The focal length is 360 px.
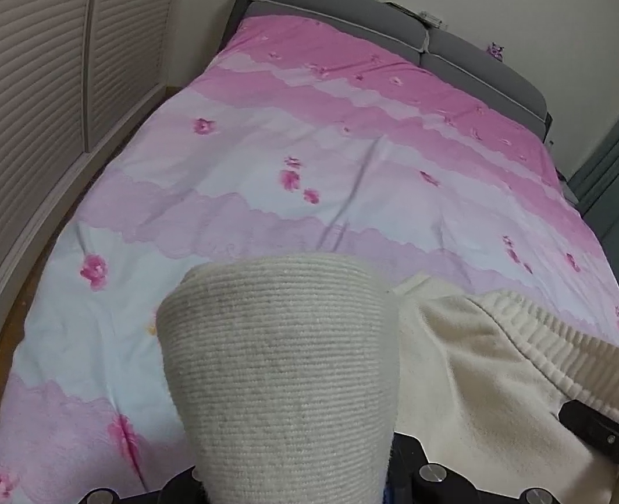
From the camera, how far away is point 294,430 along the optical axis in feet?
0.185

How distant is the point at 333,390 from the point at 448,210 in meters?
0.783

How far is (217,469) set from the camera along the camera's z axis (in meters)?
0.055

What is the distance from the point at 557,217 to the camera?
1.096 meters

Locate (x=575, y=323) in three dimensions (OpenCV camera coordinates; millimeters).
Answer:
(674, 150, 714)

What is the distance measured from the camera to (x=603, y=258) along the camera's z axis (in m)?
1.036

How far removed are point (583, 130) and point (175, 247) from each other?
2.735 meters

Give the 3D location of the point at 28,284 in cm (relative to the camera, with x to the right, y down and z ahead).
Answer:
(-103.8, 6.5, 102.2)

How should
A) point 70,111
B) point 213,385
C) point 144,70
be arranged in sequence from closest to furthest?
point 213,385
point 70,111
point 144,70

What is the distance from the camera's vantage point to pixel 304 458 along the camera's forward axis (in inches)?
2.18

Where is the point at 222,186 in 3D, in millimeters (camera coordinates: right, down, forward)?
(-147, -114, 595)

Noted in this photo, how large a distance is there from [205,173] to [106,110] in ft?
3.897

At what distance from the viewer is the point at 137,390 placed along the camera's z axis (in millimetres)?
354

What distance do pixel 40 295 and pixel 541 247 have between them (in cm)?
112.6

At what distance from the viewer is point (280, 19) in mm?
1216

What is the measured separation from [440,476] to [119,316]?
436mm

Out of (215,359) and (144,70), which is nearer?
(215,359)

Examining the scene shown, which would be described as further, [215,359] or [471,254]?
[471,254]

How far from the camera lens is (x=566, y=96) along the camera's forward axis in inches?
70.67

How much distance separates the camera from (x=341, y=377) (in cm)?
6.2

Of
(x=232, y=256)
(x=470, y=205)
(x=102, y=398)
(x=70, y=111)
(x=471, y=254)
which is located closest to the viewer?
(x=102, y=398)

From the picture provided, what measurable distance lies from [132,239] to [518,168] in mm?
1363

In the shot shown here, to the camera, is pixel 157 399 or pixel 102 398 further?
pixel 157 399
